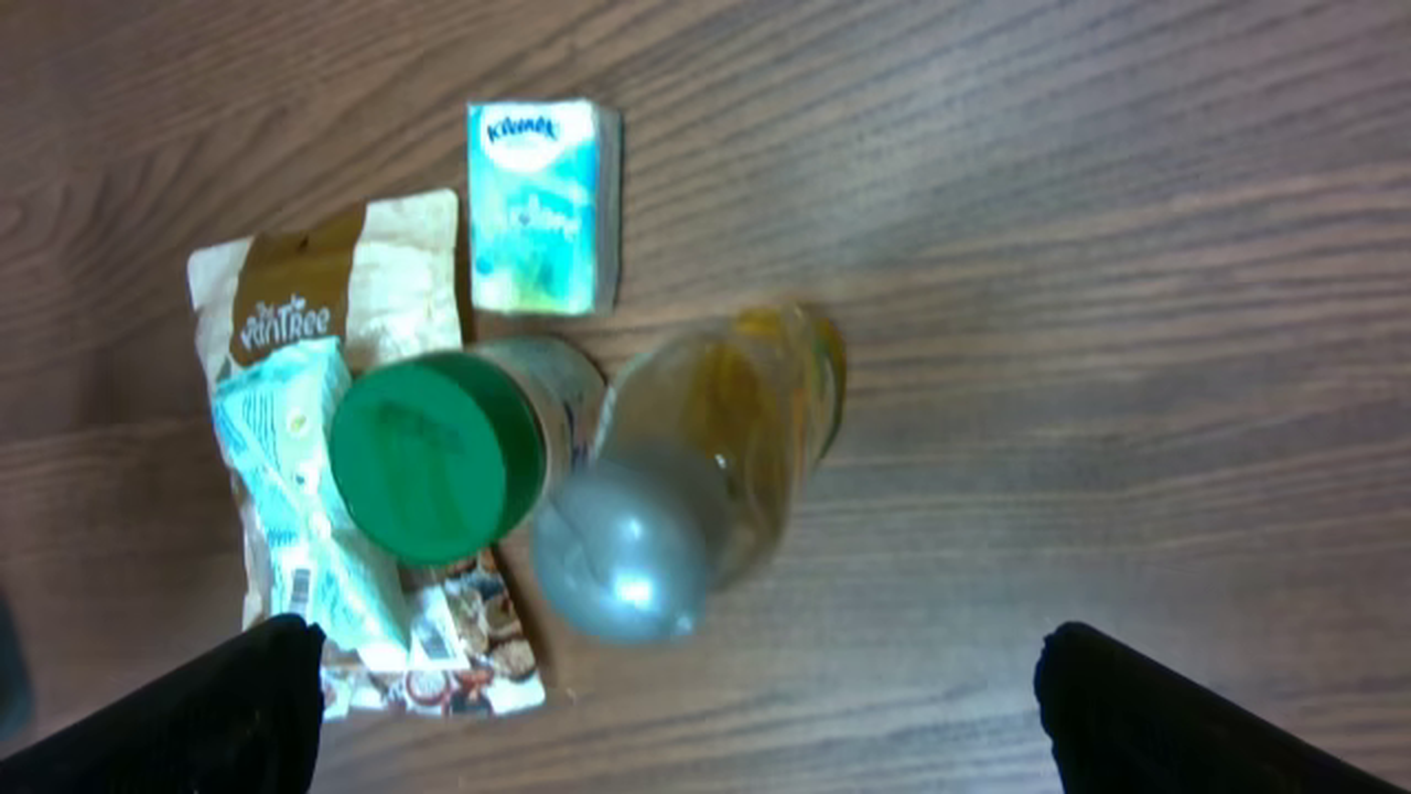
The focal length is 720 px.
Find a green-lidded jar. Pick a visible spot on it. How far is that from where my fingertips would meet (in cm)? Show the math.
Where the fingertips would meet: at (697, 655), depth ~ 9.5 cm
Green-lidded jar: at (464, 422), depth ~ 21.3 cm
Ahead = object depth - fingertip depth = 21.3 - 9.5 = 11.8 cm
Right of the fingertips ~ -7.0 cm
Down from the fingertips ~ -2.6 cm
Distance = sqrt(ahead**2 + right**2 + down**2) = sqrt(11.8**2 + (-7.0)**2 + (-2.6)**2) = 14.0 cm
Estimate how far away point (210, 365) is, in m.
0.316
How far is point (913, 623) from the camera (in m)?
0.269
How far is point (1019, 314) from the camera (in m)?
0.240
